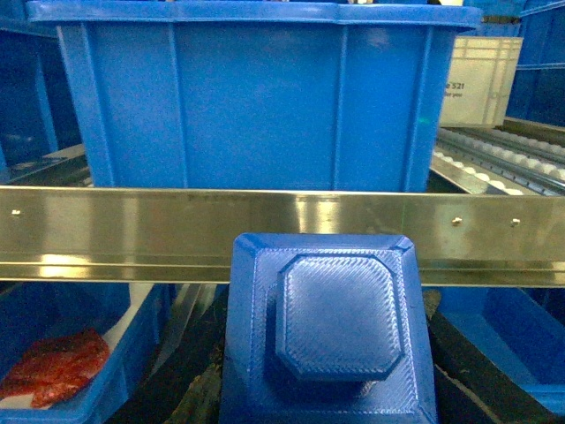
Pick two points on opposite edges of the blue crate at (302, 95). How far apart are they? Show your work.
True span: about 30.8 cm
Edges: (72, 91), (442, 98)
Span in pixels = sqrt((442 - 72)^2 + (98 - 91)^2) = 370 px
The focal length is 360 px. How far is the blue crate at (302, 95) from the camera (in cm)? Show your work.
Distance = focal length * true span / span in pixels = 360 * 30.8 / 370 = 30.0 cm
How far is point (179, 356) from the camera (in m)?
0.07
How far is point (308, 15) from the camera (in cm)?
26.1
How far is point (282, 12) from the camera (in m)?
0.26
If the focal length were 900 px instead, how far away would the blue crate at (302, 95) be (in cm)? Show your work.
Distance = focal length * true span / span in pixels = 900 * 30.8 / 370 = 74.9 cm
